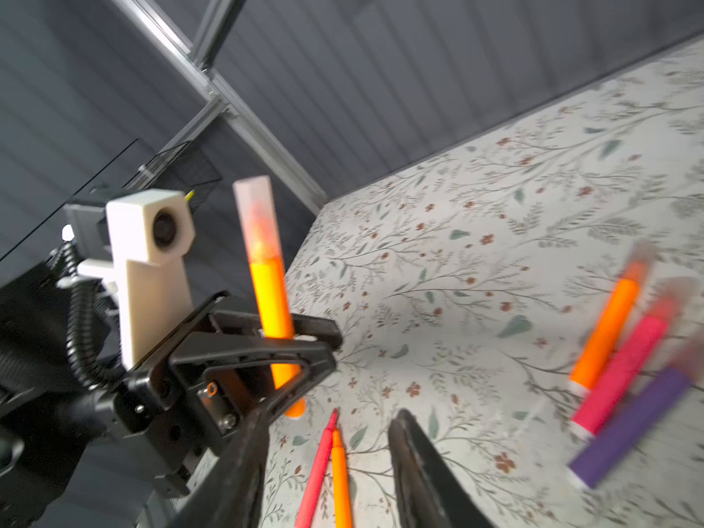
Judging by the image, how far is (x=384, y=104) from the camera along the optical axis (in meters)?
0.615

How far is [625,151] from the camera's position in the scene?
1.124ft

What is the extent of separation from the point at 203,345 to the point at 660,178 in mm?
415

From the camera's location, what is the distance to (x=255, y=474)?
0.078 meters

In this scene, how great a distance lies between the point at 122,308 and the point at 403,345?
12.15 inches

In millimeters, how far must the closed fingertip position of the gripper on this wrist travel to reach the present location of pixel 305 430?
354

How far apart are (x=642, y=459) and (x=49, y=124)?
88.4 centimetres

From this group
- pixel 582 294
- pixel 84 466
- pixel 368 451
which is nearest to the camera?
pixel 582 294

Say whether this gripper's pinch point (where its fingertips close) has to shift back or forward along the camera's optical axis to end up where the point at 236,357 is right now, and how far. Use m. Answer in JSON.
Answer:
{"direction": "forward", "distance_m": 0.048}

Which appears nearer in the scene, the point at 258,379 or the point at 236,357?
the point at 236,357

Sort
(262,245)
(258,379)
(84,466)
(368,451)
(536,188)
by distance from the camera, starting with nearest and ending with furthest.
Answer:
(262,245) → (258,379) → (368,451) → (536,188) → (84,466)

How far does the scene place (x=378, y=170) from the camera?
2.493 ft

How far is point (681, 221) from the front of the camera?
27.0cm

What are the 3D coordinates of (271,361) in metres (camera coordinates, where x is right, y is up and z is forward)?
(-0.040, -0.044, 0.143)

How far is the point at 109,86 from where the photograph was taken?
0.577 metres

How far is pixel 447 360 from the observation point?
13.06 inches

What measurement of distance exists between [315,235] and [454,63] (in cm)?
45.7

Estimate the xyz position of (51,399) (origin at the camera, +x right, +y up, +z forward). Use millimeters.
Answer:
(-200, -85, 184)

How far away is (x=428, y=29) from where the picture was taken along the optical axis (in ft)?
1.596

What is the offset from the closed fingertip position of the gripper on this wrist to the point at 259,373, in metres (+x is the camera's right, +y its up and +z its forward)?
(-0.051, -0.016, 0.089)

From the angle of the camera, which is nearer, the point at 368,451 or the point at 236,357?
the point at 236,357

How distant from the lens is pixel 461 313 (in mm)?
355

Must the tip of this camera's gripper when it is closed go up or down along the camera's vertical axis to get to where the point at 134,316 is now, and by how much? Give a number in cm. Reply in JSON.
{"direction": "up", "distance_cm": 2.3}

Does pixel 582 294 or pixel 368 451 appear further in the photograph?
pixel 368 451

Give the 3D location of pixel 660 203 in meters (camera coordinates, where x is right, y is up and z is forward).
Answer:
(0.279, 0.052, 0.289)

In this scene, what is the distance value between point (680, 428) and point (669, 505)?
0.043 metres

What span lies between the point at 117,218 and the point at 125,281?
0.029m
